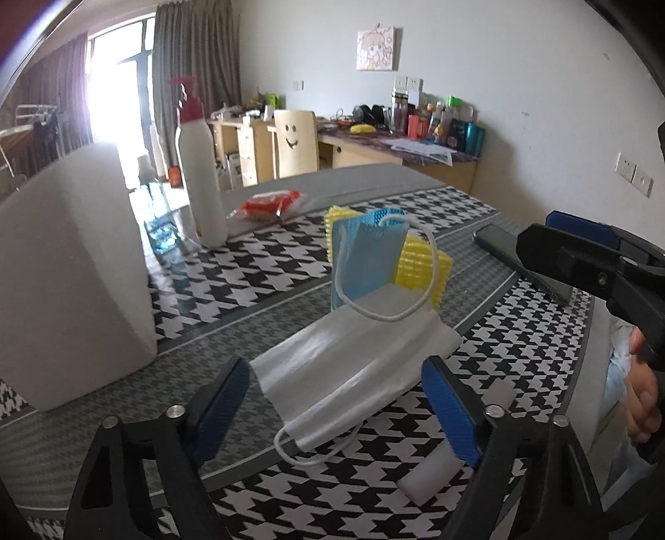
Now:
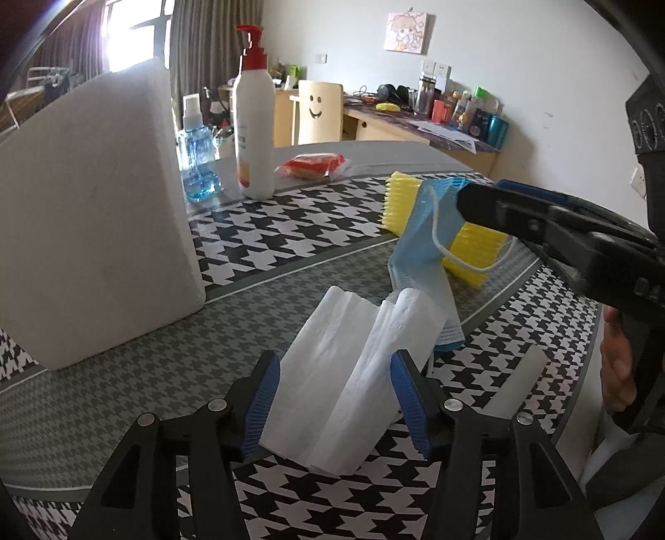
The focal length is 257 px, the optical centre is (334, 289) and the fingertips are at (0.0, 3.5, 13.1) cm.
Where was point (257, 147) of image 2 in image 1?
[203, 198]
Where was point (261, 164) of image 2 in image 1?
[210, 214]
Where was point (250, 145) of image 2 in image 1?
[196, 197]
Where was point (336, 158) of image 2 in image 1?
[288, 196]
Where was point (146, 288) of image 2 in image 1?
[102, 346]
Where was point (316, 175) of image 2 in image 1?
[269, 216]
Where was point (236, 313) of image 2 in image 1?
[181, 365]
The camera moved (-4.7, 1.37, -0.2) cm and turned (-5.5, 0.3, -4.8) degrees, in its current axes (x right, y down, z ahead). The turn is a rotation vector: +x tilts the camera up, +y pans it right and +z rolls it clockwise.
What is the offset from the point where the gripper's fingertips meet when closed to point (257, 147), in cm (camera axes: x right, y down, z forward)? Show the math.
Same point in image 1: (203, 198)
Lens distortion: too large to triangulate
Estimated depth ≈ 20.0 cm
Right of the camera ≈ -7.0 cm
Down from the camera ≈ -12.9 cm
Offset = (right, down, depth) − fingertips = (-7.0, -12.9, 20.0) − (0.0, 3.5, 13.1) = (-7.0, -16.4, 6.9) cm
Between the fingers? no
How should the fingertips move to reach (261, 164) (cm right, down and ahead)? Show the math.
Same point in image 1: (210, 214)
Lens distortion: too large to triangulate
Estimated depth ≈ 21.4 cm
Right of the camera ≈ -6.8 cm
Down from the camera ≈ -11.8 cm
Offset = (right, down, depth) − fingertips = (-6.8, -11.8, 21.4) − (0.0, 3.5, 13.1) = (-6.8, -15.3, 8.3) cm
Between the fingers? no
